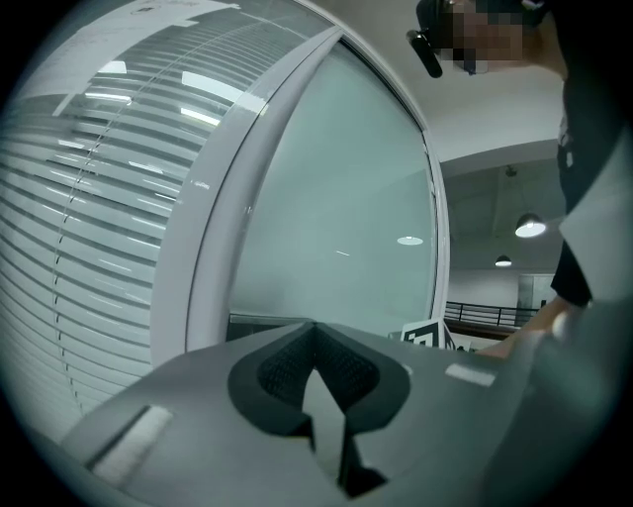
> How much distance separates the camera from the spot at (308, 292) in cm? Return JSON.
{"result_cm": 23.4}
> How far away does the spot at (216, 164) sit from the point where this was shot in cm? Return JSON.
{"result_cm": 12.1}
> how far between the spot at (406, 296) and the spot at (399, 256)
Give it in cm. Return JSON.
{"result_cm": 14.5}
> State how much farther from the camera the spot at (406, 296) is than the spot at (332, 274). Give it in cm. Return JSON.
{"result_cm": 17.1}
